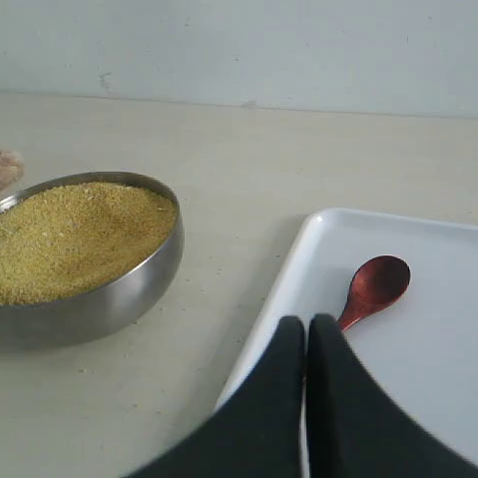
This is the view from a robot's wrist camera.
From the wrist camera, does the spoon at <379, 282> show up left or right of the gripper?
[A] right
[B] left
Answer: A
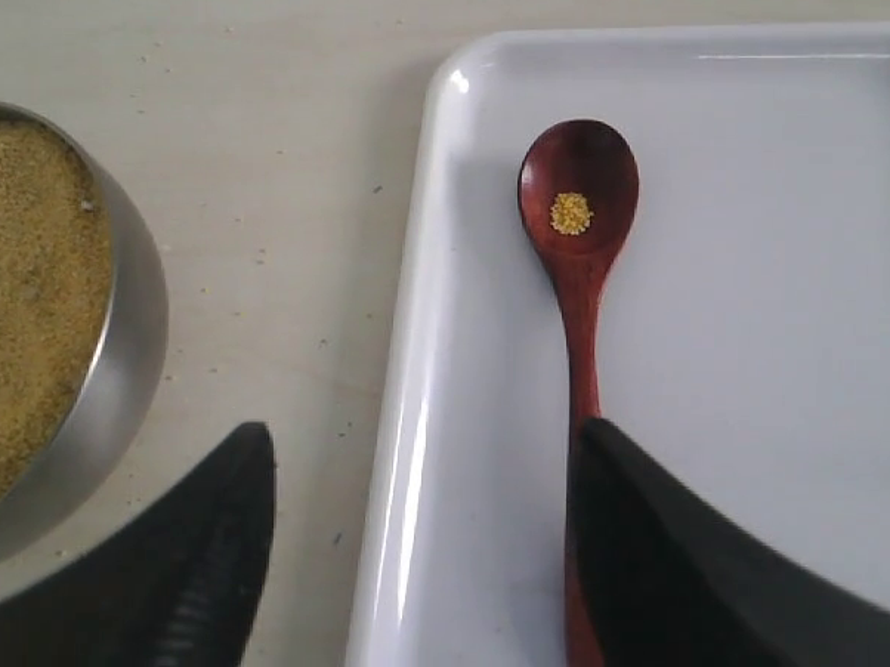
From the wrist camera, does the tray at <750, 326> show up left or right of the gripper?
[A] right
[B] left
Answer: A
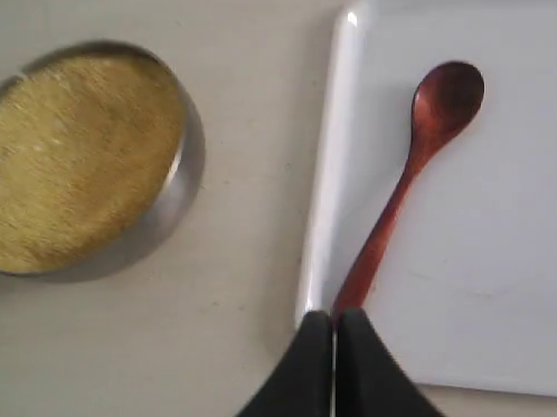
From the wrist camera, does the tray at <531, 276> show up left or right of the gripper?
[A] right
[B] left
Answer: A
